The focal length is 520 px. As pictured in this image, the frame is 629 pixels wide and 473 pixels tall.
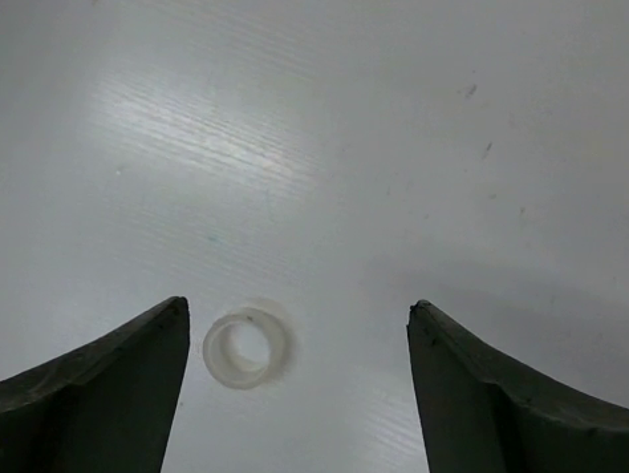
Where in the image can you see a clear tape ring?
(246,348)

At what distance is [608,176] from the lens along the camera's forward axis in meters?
0.31

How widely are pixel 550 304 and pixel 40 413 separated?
12.31 inches

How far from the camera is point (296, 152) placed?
1.102 feet

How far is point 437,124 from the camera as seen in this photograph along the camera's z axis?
0.32 meters

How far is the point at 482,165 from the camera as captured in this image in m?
0.32

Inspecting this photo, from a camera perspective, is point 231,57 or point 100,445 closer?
point 100,445

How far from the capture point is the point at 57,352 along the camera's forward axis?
37.3 cm

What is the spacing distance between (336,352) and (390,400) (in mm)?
48

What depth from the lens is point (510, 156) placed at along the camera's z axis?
0.32 metres

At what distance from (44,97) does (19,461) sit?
0.35 metres

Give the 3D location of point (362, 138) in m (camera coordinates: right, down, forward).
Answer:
(0.030, -0.061, 0.329)

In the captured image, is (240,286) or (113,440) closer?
(113,440)

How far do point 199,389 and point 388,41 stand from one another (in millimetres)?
262

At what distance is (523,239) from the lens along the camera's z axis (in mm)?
321

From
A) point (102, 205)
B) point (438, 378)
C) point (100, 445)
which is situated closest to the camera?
point (100, 445)

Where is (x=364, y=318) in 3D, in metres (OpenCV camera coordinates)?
(0.032, 0.053, 0.340)

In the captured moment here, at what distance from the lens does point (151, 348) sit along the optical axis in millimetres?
118
